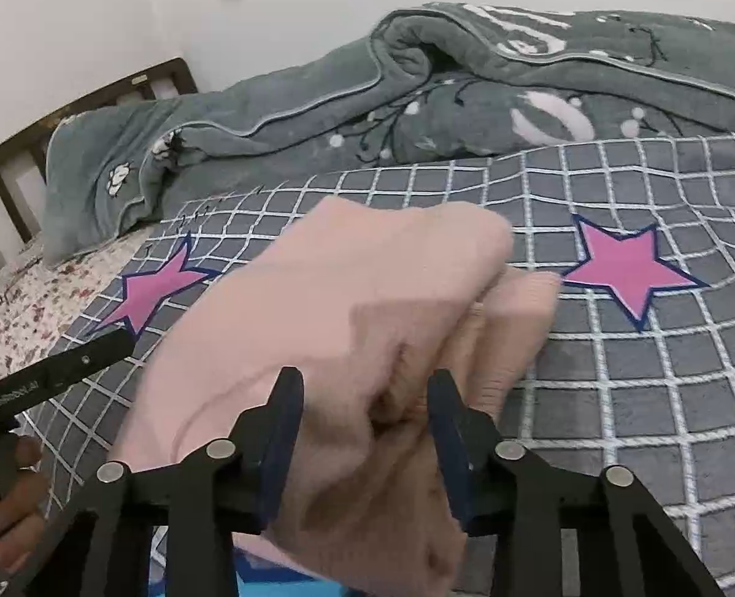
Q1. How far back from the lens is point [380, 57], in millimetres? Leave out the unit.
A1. 409

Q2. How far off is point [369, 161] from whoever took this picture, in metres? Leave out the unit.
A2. 0.452

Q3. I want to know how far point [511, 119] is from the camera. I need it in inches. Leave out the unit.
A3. 14.1

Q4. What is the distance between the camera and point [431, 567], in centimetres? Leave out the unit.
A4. 10.8

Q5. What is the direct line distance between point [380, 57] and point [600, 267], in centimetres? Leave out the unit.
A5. 36.3

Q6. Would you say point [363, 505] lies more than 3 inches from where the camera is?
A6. Yes.

